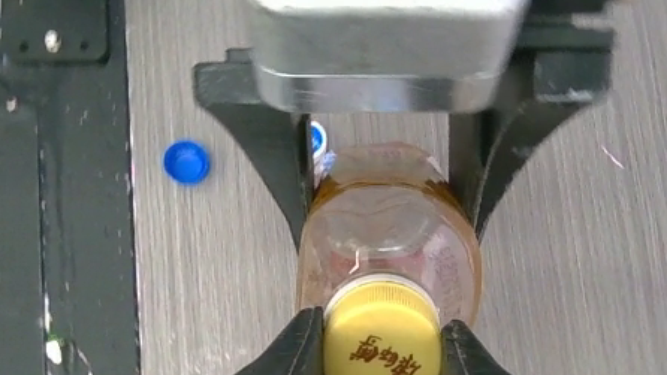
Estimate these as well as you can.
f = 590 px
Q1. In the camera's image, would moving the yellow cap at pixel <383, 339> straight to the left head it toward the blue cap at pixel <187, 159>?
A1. Yes

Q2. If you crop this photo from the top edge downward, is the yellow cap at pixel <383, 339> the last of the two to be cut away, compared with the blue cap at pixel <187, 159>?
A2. Yes

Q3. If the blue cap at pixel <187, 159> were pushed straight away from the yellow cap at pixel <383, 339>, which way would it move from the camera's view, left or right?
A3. Left

